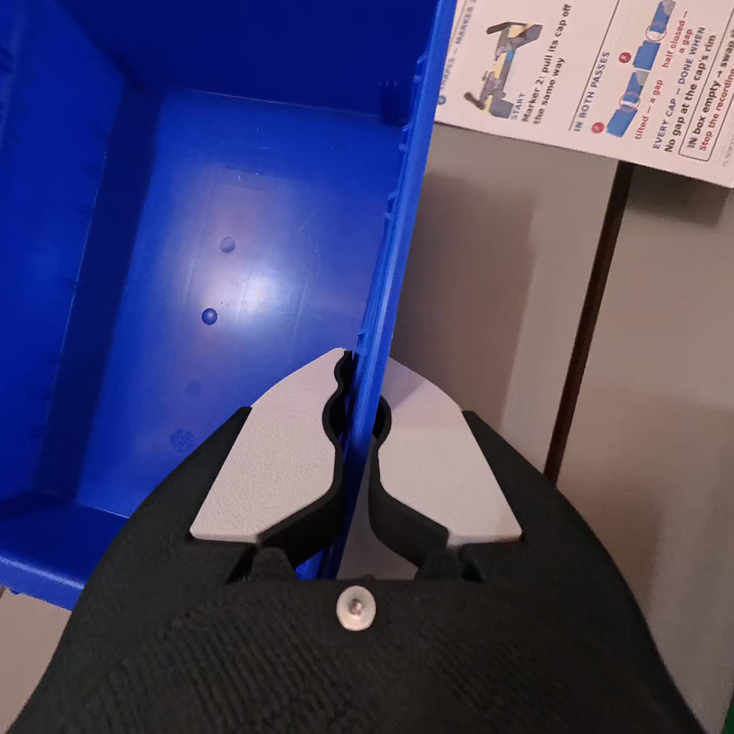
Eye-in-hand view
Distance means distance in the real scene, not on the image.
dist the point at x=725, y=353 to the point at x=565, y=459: 0.119 meters.
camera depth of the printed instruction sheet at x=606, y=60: 0.210 meters.
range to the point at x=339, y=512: 0.076 meters.
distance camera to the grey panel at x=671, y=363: 0.230 meters.
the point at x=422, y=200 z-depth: 0.224 meters.
